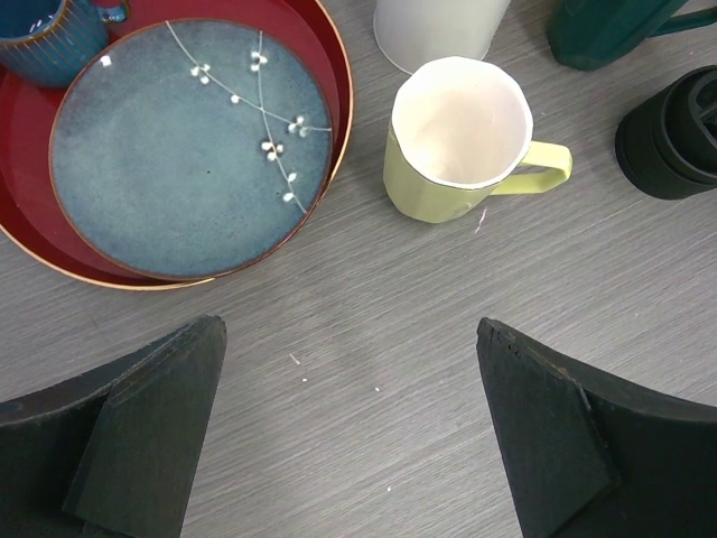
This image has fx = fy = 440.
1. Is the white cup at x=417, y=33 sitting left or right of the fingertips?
right
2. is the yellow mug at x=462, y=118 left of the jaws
no
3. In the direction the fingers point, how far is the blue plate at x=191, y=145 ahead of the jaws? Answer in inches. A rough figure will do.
8 inches
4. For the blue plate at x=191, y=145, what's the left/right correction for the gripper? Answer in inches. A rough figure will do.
left: 5 inches
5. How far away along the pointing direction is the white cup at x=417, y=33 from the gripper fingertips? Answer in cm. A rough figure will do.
27 centimeters
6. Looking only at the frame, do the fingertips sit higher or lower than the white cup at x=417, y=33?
lower
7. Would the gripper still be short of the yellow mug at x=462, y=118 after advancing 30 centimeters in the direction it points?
no
